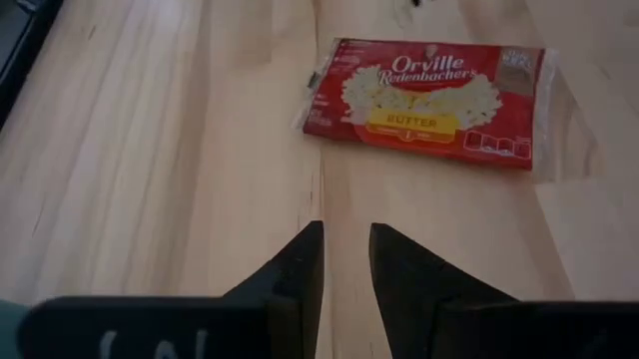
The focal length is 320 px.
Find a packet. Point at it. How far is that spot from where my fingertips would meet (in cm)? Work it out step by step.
Where the fingertips would meet: at (351, 238), depth ≈ 11.0 cm
Packet: at (446, 100), depth ≈ 24.1 cm
Forward = object depth − fingertip depth = 24.1 − 11.0 = 13.1 cm
Right of the fingertips ≈ 8.4 cm
Down from the fingertips ≈ -8.1 cm
Total distance = √(forward² + right² + down²) = √(13.1² + 8.4² + (-8.1)²) = 17.5 cm
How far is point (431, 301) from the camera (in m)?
0.06
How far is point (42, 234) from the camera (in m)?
0.29
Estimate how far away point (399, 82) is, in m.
0.26
